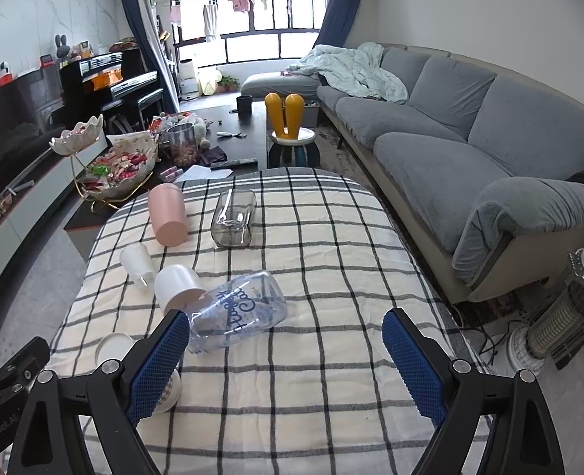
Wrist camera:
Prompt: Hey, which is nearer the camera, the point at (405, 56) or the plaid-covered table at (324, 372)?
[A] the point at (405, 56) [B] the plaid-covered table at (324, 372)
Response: [B] the plaid-covered table at (324, 372)

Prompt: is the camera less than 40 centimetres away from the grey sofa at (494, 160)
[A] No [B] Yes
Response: [A] No

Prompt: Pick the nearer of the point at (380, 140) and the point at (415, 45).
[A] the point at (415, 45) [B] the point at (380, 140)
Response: [B] the point at (380, 140)

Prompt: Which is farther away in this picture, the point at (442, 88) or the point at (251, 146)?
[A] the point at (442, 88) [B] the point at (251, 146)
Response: [A] the point at (442, 88)

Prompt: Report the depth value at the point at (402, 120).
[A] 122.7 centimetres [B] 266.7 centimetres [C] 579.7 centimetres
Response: [A] 122.7 centimetres

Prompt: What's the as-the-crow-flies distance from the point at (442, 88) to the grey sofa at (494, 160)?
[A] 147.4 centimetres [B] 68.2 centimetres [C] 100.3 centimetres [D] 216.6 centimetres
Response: [B] 68.2 centimetres

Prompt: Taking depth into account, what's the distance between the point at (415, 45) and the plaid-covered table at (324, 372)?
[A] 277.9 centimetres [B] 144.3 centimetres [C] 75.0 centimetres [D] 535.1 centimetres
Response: [A] 277.9 centimetres

